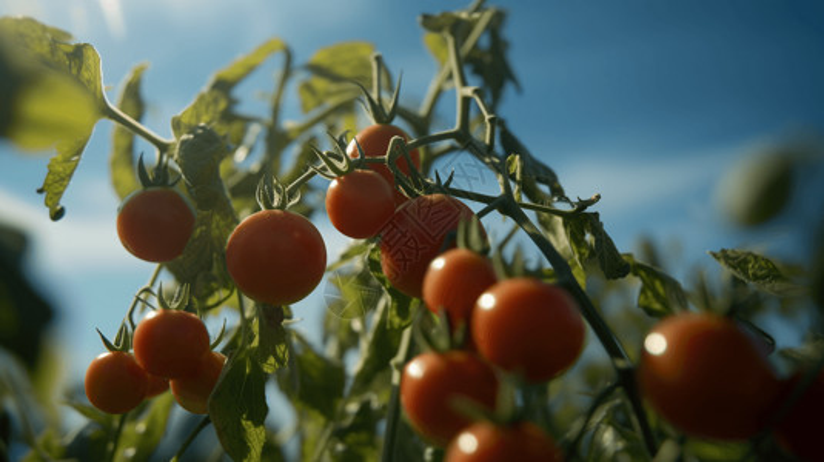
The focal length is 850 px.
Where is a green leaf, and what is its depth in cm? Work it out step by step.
Location: (125, 136)
Endpoints: (120, 199), (137, 65)
Size in the image = sqrt((137 - 120)^2 + (199 - 65)^2) = 135 px
Physical size ≈ 5.5 cm
Distance = focal length * physical size / size in the image = 850 * 5.5 / 135 = 34.6 cm
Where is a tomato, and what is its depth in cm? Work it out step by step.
Location: (707, 376)
Endpoints: (647, 336), (766, 416)
Size in the image = sqrt((766 - 647)^2 + (416 - 336)^2) = 143 px
Physical size ≈ 2.8 cm
Distance = focal length * physical size / size in the image = 850 * 2.8 / 143 = 16.6 cm
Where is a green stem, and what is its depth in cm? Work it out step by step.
Location: (136, 127)
Endpoints: (103, 107), (168, 148)
Size in the image = sqrt((168 - 103)^2 + (148 - 107)^2) = 77 px
Physical size ≈ 2.5 cm
Distance = focal length * physical size / size in the image = 850 * 2.5 / 77 = 27.6 cm
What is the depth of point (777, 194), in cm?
15.5
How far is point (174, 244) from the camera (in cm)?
25.5
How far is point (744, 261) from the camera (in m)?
0.244
